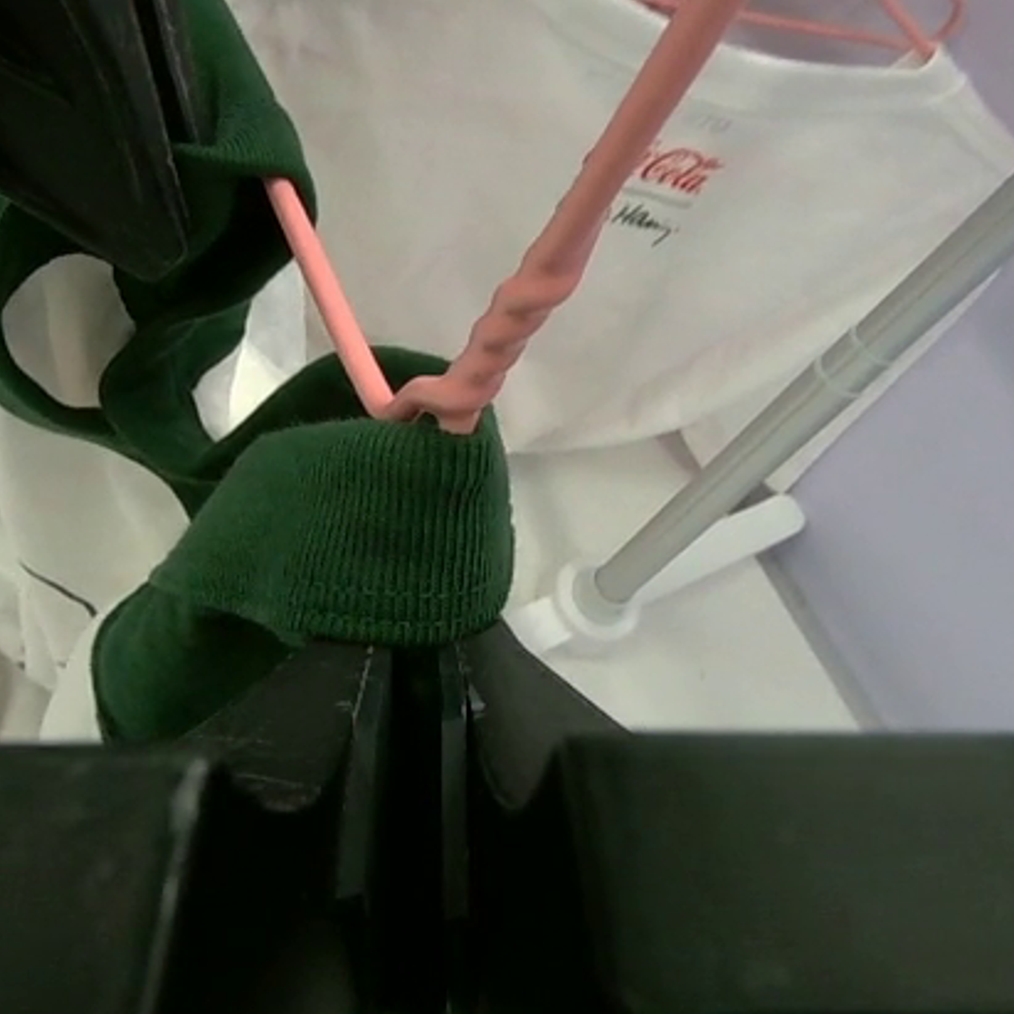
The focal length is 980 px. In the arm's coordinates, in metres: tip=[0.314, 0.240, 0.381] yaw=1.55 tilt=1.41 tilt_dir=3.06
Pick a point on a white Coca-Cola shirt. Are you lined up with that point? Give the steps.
White Coca-Cola shirt: pixel (450, 82)
Spot straight below the gripper: (151, 891)
Offset right in the picture ≈ 0.054 m
Offset up in the picture ≈ 0.276 m
Picture right, in the arm's axes = (cos(yaw), sin(yaw)) = (cos(1.55), sin(1.55)) = (0.021, 1.000)
Picture up, in the arm's axes = (-sin(yaw), cos(yaw)) = (-1.000, 0.021)
Move = offset right · picture right + offset up · picture up = 0.054 · (0.021, 1.000) + 0.276 · (-1.000, 0.021) = (-0.275, 0.060) m
Target = tip + move = (0.314, 0.240) + (-0.275, 0.060) = (0.039, 0.300) m
Length of the move = √((-0.275)² + 0.060²) = 0.281 m
Lined up (within 0.02 m)? 0.281 ≥ 0.02, so no
